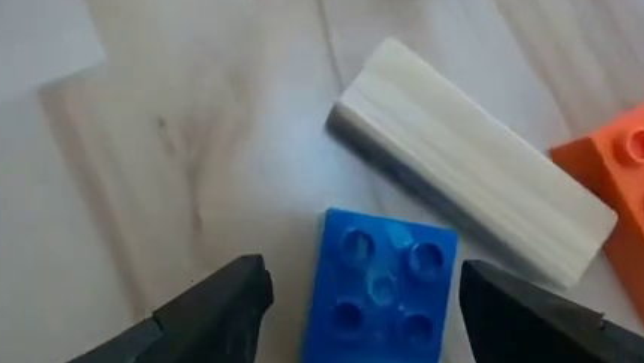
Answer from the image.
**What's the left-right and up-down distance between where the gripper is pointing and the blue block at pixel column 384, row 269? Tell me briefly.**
Just 0.4 cm right and 0.2 cm up.

